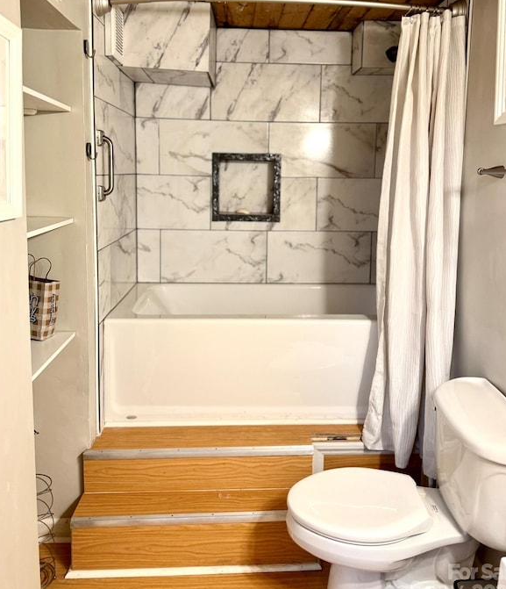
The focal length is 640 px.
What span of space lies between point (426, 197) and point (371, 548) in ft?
4.37

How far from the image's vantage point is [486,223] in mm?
2358

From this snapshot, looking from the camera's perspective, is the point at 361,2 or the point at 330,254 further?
the point at 330,254

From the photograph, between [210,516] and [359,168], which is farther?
[359,168]

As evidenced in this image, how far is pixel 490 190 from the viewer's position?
2.32 meters

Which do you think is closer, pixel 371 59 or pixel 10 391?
pixel 10 391

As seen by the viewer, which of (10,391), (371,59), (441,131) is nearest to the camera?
(10,391)

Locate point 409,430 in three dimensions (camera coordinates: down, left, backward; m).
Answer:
(0.57, -0.65, -2.67)

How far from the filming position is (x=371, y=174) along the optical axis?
373 cm

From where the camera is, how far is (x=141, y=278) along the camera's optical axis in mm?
3774

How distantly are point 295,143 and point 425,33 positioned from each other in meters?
1.27

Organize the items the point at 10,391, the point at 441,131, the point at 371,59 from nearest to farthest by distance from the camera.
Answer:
the point at 10,391 → the point at 441,131 → the point at 371,59

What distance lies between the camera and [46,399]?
2.61 m

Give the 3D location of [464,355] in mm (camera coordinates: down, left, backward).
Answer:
(247, -851, -2574)

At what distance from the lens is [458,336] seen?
263cm

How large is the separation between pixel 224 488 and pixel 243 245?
1.58 m

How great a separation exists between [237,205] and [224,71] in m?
0.76

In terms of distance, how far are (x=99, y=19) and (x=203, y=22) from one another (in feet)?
2.01

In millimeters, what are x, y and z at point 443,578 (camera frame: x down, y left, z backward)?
(1003, -674, -2274)

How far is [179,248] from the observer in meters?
3.76

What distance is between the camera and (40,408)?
261 cm

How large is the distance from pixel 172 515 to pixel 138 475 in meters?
0.21

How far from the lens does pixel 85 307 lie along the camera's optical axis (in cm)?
252
